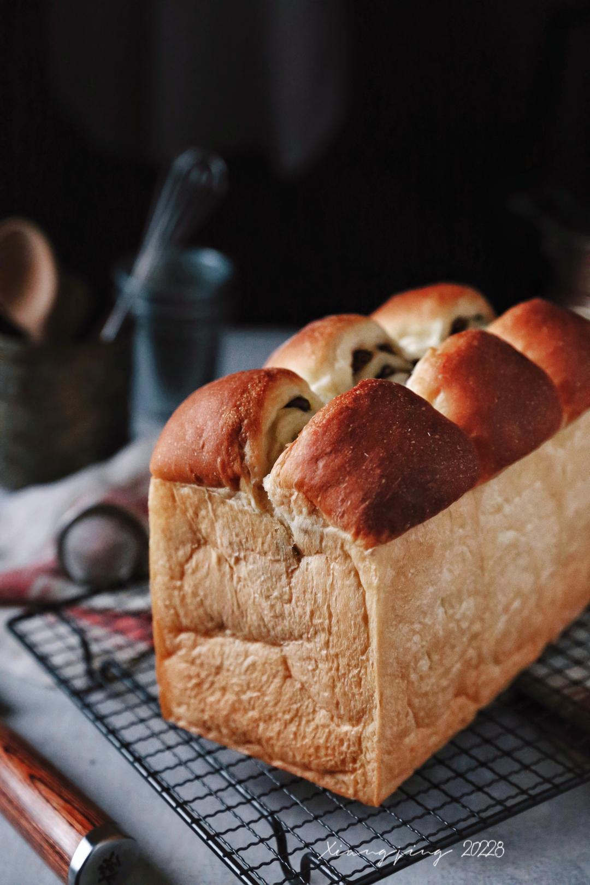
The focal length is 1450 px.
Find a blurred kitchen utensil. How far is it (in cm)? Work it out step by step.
Position in the image: (171, 222)
Edge pixels: (102, 339), (211, 155)
Apparent size = sqrt((211 - 102)^2 + (339 - 155)^2) = 214 px
Actual size: about 16.0 cm
Depth = focal length * actual size / apparent size = 1450 * 16.0 / 214 = 108.4 cm
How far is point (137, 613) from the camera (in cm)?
80.5
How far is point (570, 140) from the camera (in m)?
1.17
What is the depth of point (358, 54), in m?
1.16
